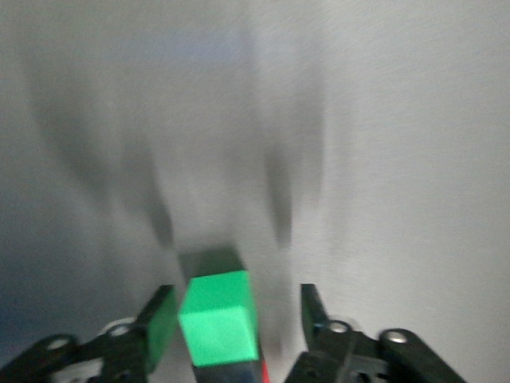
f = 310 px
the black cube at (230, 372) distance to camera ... 150 mm
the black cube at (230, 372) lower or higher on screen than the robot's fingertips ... lower
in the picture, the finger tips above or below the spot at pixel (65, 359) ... above
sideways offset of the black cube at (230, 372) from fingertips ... left 3 mm
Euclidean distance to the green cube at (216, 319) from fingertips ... 24 mm
